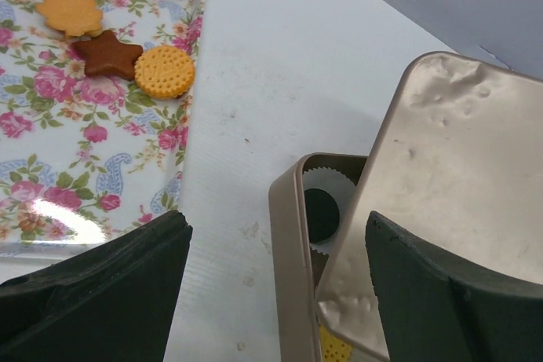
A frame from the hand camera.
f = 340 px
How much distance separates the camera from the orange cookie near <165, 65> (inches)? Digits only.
10.9
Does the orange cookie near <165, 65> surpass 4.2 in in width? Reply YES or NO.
NO
